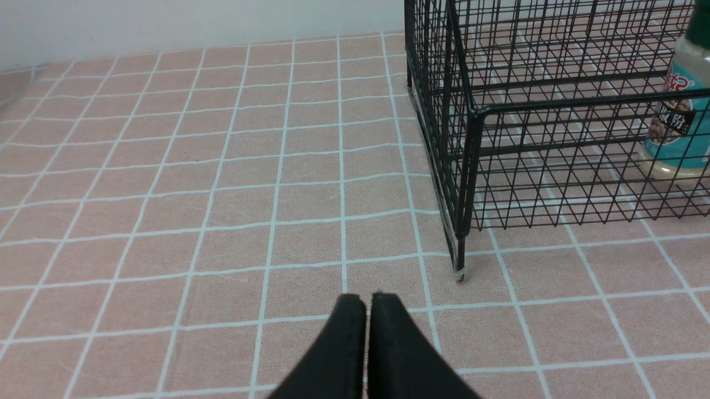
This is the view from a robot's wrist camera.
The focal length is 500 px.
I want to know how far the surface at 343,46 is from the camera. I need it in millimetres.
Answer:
The surface at 343,46 sits about 531 mm away.
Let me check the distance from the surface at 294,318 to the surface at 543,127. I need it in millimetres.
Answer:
Somewhere around 253 mm.
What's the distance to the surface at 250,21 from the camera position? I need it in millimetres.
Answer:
Depth: 534 mm.
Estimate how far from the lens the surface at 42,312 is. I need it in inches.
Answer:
11.5 in, roughly.
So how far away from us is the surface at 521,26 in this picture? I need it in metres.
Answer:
0.543 m.
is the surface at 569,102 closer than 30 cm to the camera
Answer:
Yes
